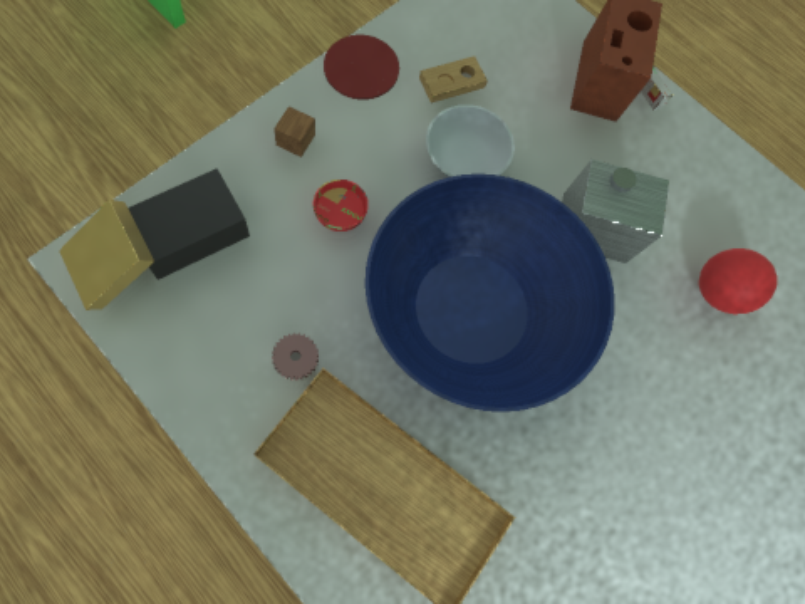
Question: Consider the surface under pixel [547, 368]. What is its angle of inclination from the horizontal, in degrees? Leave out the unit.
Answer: 51

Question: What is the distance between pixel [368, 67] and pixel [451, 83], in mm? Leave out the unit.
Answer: 99

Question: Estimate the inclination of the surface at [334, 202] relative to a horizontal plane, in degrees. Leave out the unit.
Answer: 0

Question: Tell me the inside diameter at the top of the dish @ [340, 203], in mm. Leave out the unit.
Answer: 55

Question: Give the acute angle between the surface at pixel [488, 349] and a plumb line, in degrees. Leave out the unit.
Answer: 90

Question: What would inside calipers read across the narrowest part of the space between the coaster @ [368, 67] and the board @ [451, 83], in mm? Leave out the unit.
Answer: 24

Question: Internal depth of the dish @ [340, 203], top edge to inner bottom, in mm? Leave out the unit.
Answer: 12

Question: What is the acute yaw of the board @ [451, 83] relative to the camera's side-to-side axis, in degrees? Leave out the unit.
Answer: 22

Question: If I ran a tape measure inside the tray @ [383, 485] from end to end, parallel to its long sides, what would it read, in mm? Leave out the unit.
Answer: 218

